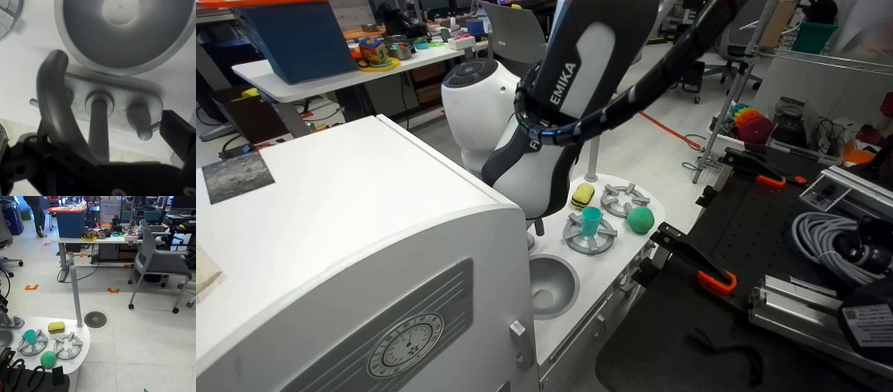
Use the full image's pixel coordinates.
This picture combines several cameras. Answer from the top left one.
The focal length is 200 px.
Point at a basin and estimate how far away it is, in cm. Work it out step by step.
Location: (129, 71)
Edge pixels: (60, 38), (189, 38)
Size in the image = 189 - 60 = 129 px
True size: about 15.6 cm
Depth = focal length * true size / size in the image = 200 * 15.6 / 129 = 24.2 cm
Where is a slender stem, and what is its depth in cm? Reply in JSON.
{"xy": [99, 129], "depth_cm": 21.0}
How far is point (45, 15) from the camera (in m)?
0.266
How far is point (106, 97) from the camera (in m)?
0.274
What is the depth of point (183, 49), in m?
0.248
